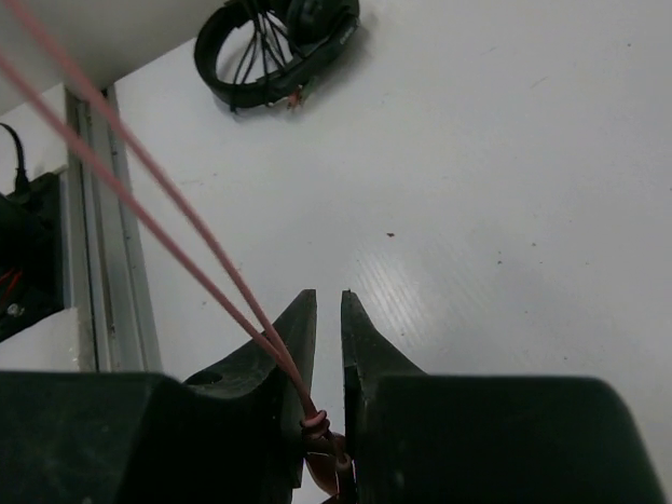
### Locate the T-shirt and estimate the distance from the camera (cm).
No T-shirt in view.

### Where in the image do you see a knot, and how far from the camera (in cm)?
319,423, 10.8 cm

### For this image, determine the depth of the spot at pixel 45,12.
54.0 cm.

